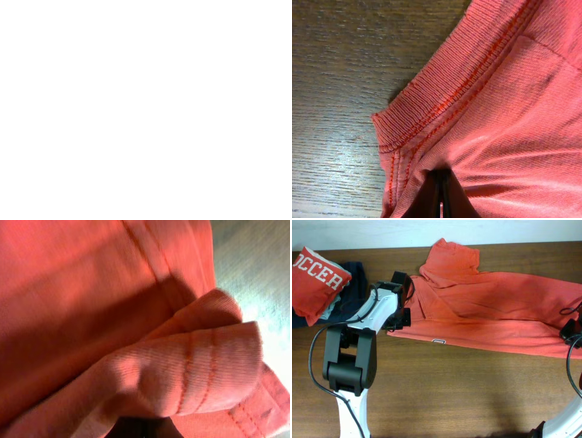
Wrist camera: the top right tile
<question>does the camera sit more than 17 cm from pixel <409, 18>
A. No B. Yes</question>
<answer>A.</answer>
